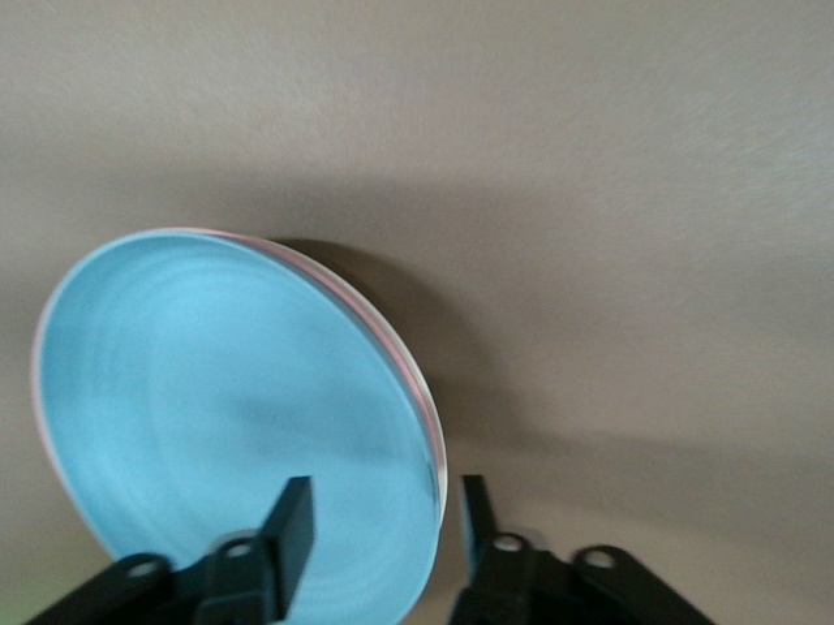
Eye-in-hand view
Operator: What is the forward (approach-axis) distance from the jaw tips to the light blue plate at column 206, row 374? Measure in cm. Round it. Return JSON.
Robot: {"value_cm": 7}
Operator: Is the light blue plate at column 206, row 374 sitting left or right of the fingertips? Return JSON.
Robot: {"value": "left"}
